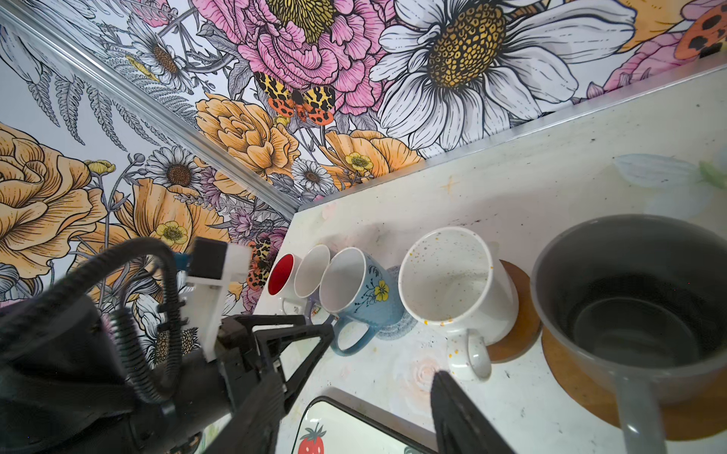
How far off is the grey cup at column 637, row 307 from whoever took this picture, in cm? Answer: 19.9 cm
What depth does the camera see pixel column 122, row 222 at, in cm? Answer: 57.6 cm
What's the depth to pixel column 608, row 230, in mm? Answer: 151 mm
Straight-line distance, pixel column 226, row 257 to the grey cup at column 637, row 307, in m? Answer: 0.332 m
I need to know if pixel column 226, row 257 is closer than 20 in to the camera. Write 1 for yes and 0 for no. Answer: 1
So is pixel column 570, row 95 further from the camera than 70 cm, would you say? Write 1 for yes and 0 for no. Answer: 0
